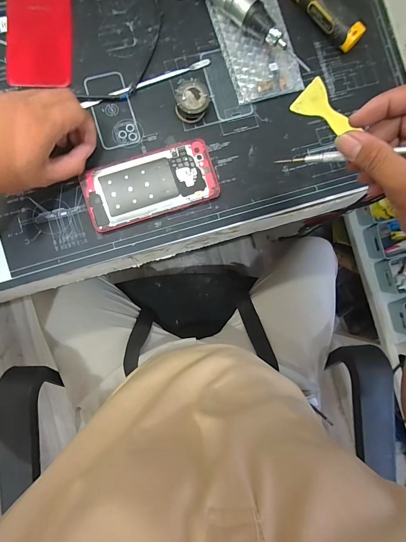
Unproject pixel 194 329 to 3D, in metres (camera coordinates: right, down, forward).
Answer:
(-0.020, 0.123, 0.608)

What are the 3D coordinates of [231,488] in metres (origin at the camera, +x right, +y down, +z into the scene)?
(0.018, 0.139, 0.186)

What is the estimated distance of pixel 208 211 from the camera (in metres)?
0.355

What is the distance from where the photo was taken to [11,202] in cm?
32.5

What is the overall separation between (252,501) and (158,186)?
0.987 ft

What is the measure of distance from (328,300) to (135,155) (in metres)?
0.458

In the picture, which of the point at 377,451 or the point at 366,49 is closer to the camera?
the point at 366,49

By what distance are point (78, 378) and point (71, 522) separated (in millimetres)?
335

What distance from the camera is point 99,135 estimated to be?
1.117ft

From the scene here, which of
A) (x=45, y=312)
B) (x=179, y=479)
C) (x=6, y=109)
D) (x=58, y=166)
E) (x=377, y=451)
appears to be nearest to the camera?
(x=179, y=479)

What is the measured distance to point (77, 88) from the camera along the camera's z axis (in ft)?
1.114

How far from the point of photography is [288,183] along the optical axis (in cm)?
36.8

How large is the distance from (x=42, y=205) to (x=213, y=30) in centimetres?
29.6

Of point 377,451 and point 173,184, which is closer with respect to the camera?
point 173,184

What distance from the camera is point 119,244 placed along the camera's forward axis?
0.339 metres

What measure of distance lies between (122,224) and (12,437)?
0.348 metres

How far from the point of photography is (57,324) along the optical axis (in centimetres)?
49.7

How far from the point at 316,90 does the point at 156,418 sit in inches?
16.55

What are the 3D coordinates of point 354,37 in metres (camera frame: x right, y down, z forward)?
(0.180, -0.279, 0.359)

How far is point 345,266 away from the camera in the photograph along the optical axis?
42.82 inches

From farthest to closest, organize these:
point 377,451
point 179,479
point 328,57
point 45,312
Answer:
point 45,312
point 377,451
point 328,57
point 179,479

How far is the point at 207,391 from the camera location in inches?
12.67

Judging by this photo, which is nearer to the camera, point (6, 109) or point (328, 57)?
point (6, 109)
